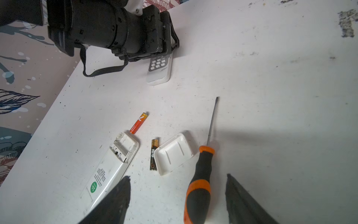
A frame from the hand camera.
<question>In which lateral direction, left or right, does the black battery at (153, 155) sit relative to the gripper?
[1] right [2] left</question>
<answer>2</answer>
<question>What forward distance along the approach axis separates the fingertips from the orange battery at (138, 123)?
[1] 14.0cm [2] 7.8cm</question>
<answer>1</answer>
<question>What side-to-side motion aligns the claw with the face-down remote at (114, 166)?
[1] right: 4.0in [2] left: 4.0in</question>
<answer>2</answer>
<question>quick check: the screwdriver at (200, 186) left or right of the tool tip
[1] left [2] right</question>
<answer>2</answer>
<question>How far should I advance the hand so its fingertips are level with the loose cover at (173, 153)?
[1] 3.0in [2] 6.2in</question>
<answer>1</answer>
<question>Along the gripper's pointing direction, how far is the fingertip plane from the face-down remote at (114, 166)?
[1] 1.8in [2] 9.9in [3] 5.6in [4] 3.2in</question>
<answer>4</answer>
